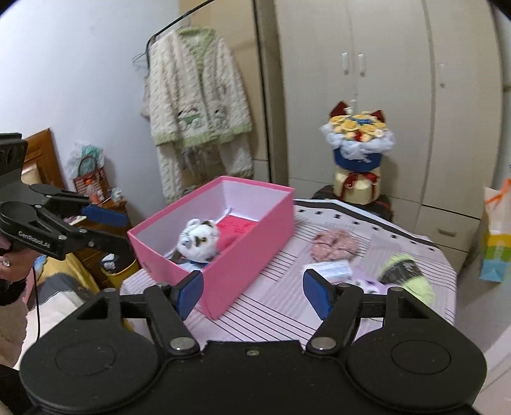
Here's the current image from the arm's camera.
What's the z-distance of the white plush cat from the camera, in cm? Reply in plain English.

The range from the camera to the white plush cat is 42.8 cm.

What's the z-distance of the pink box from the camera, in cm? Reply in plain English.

The range from the camera to the pink box is 35.3 cm.

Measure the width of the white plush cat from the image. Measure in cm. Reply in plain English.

Measured across, the white plush cat comes to 7.3 cm.

